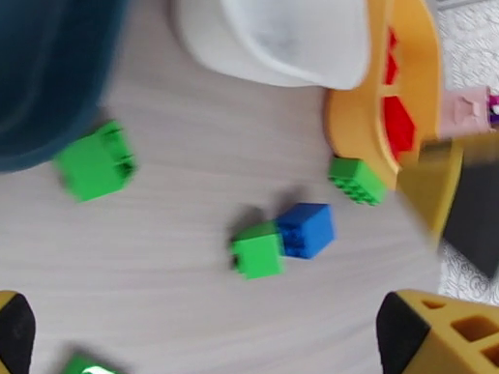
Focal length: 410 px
The small green brick located at (353, 177) to the right of fingertips? (Y/N)
=> Y
is the blue brick located at (305, 227) on the left or right of the robot's hand in this shot?
=> right
